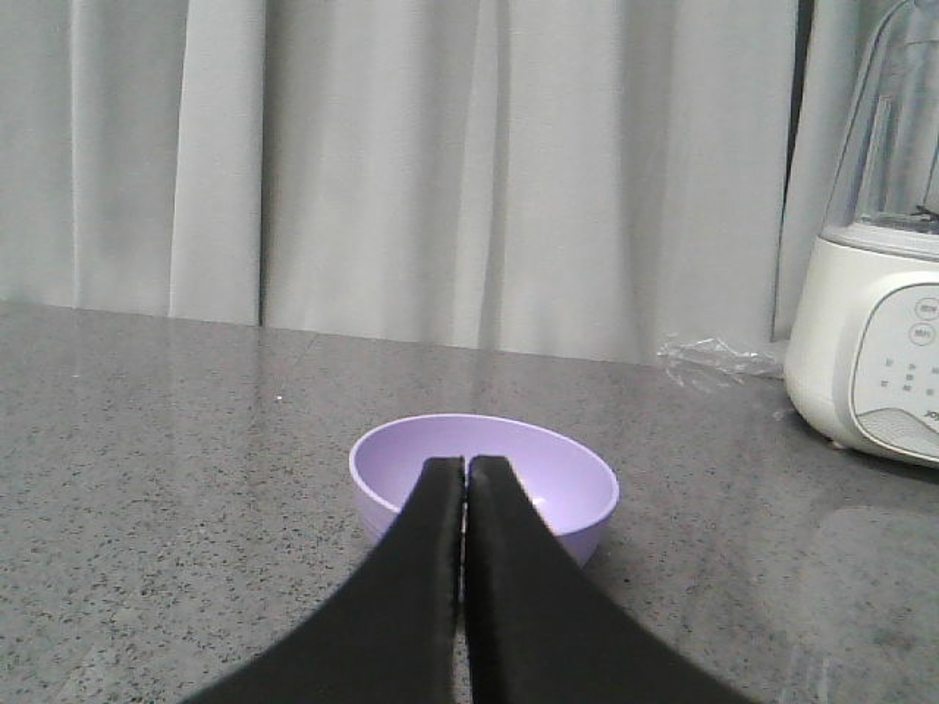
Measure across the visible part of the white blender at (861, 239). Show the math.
Physical size: about 33.3 cm
Edges: (861, 68), (861, 451)
Size in the image = 451 - 68 = 383 px
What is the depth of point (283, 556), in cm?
37.2
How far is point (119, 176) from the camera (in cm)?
74.7
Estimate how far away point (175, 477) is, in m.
0.442
